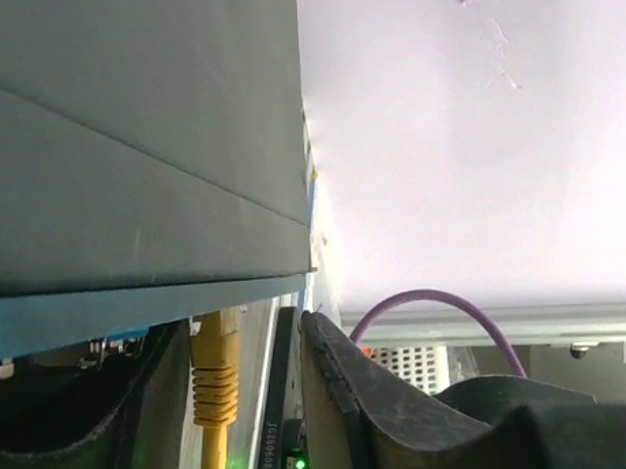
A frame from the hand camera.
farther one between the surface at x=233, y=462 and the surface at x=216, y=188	the surface at x=233, y=462
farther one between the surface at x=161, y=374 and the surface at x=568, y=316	the surface at x=568, y=316
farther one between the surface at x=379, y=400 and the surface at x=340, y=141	the surface at x=340, y=141
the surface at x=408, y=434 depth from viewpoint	0.068 m
